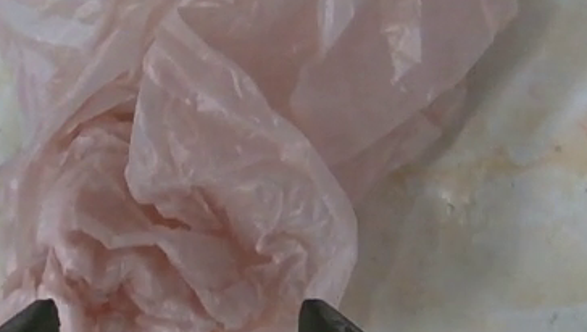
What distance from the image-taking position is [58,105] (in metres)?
0.213

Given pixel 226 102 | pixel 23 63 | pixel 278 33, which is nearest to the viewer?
pixel 226 102

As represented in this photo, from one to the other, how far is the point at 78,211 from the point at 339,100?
8.0 cm

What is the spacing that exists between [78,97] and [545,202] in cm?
14.1

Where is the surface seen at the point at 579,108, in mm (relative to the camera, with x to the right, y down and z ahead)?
(79, -16, 210)

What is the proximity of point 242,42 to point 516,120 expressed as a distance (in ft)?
0.273

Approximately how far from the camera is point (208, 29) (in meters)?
0.206

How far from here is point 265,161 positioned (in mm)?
188

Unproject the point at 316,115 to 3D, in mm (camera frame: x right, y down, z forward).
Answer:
(6, -14, 200)

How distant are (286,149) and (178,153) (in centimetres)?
3.0

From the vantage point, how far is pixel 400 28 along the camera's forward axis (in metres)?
0.199

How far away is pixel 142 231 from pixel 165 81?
0.042m

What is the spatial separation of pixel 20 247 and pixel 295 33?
0.108m

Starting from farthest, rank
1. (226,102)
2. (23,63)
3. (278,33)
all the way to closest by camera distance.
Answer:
1. (23,63)
2. (278,33)
3. (226,102)

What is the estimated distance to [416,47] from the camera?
20.1 cm

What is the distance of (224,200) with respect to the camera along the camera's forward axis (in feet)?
0.626

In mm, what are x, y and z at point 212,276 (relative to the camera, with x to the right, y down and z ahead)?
(-23, 31, 192)

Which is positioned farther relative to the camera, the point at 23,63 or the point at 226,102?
the point at 23,63

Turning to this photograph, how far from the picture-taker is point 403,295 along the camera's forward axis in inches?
8.84

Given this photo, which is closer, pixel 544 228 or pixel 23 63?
pixel 544 228

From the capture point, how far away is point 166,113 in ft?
0.626

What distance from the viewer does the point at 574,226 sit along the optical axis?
8.22 inches
